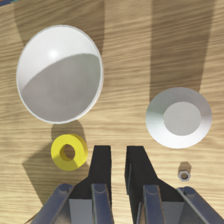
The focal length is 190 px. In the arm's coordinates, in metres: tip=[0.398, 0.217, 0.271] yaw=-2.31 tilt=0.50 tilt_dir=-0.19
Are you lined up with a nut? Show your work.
Nut: pixel (184, 179)
Where the gripper would land: (142, 132)
Gap right in the picture: about 0.065 m
Gap up in the picture: about -0.071 m
Picture right, in the arm's axes = (cos(yaw), sin(yaw)) = (cos(-2.31), sin(-2.31)) = (-0.674, -0.739)
Picture up, in the arm's axes = (-sin(yaw), cos(yaw)) = (0.739, -0.674)
Move = gap right * picture right + gap up * picture up = 0.065 * (-0.674, -0.739) + (-0.071) * (0.739, -0.674) = (-0.096, 0.000) m
Target = tip + move = (0.398, 0.217) + (-0.096, 0.000) = (0.302, 0.217) m
Length of the move = sqrt((-0.096)^2 + 0.000^2) = 0.096 m
Lined up (within 0.02 m)? 0.096 >= 0.02, so no
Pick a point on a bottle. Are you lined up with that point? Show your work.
Bottle: pixel (179, 117)
Where the gripper would land: (142, 132)
Gap right in the picture: about 0.040 m
Gap up in the picture: about 0.026 m
Picture right, in the arm's axes = (cos(yaw), sin(yaw)) = (cos(-2.31), sin(-2.31)) = (-0.674, -0.739)
Picture up, in the arm's axes = (-sin(yaw), cos(yaw)) = (0.739, -0.674)
Move = gap right * picture right + gap up * picture up = 0.040 * (-0.674, -0.739) + 0.026 * (0.739, -0.674) = (-0.008, -0.047) m
Target = tip + move = (0.398, 0.217) + (-0.008, -0.047) = (0.390, 0.170) m
Length of the move = sqrt((-0.008)^2 + (-0.047)^2) = 0.048 m
Lined up (within 0.02 m)? 0.048 >= 0.02, so no
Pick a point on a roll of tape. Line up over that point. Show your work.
Roll of tape: pixel (60, 154)
Where the gripper would land: (142, 132)
Gap right in the picture: about -0.145 m
Gap up in the picture: about -0.044 m
Picture right, in the arm's axes = (cos(yaw), sin(yaw)) = (cos(-2.31), sin(-2.31)) = (-0.674, -0.739)
Picture up, in the arm's axes = (-sin(yaw), cos(yaw)) = (0.739, -0.674)
Move = gap right * picture right + gap up * picture up = -0.145 * (-0.674, -0.739) + (-0.044) * (0.739, -0.674) = (0.065, 0.137) m
Target = tip + move = (0.398, 0.217) + (0.065, 0.137) = (0.463, 0.354) m
Length of the move = sqrt(0.065^2 + 0.137^2) = 0.152 m
Lined up before moving (within 0.02 m)? 0.152 >= 0.02, so no
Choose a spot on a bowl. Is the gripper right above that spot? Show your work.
Bowl: pixel (59, 74)
Where the gripper would land: (142, 132)
Gap right in the picture: about -0.151 m
Gap up in the picture: about 0.102 m
Picture right, in the arm's axes = (cos(yaw), sin(yaw)) = (cos(-2.31), sin(-2.31)) = (-0.674, -0.739)
Picture up, in the arm's axes = (-sin(yaw), cos(yaw)) = (0.739, -0.674)
Move = gap right * picture right + gap up * picture up = -0.151 * (-0.674, -0.739) + 0.102 * (0.739, -0.674) = (0.177, 0.043) m
Target = tip + move = (0.398, 0.217) + (0.177, 0.043) = (0.575, 0.260) m
Length of the move = sqrt(0.177^2 + 0.043^2) = 0.182 m
Lined up (within 0.02 m)? 0.182 >= 0.02, so no
